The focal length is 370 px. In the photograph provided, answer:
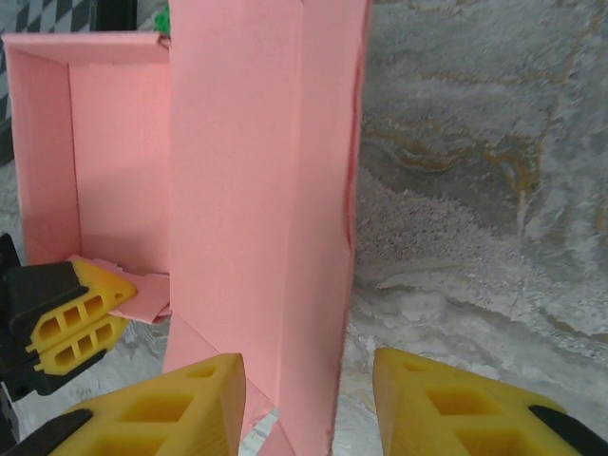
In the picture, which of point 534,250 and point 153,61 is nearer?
point 534,250

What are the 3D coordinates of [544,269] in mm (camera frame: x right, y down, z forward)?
(112, 19, 172)

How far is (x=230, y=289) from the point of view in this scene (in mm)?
157

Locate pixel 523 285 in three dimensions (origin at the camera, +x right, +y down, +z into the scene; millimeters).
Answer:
(104, 27, 175)

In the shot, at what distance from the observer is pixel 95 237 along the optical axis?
0.253 metres

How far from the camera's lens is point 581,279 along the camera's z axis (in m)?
0.164

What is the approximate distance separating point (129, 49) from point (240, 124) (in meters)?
0.103

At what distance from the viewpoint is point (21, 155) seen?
222 millimetres

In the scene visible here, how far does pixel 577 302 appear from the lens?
163 mm

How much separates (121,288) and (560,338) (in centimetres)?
23.6

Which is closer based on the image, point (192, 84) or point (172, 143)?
point (192, 84)

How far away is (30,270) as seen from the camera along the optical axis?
0.212 metres

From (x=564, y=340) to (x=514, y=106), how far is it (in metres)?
0.116

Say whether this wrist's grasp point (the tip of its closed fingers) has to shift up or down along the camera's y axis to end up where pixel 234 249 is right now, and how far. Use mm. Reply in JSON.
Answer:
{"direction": "up", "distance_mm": 27}

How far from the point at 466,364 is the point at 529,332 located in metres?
0.033

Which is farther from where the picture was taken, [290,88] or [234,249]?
[234,249]

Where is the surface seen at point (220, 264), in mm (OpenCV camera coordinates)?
(-37, 16, 162)

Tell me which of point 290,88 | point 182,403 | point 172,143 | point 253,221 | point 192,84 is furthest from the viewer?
point 172,143

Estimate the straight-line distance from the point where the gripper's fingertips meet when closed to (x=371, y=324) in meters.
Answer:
0.128

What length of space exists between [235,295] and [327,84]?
94 millimetres

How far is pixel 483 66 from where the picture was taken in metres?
0.200

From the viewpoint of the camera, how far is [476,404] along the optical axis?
0.231 feet

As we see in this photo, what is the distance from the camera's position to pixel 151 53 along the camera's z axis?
0.640ft

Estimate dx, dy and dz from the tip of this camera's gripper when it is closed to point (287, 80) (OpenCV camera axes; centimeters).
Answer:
(-0.7, -8.3, 2.5)

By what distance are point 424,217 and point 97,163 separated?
207 millimetres

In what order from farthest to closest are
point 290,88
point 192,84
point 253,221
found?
point 192,84, point 253,221, point 290,88

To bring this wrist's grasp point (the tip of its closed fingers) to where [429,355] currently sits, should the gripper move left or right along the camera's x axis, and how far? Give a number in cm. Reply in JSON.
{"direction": "right", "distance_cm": 6.4}
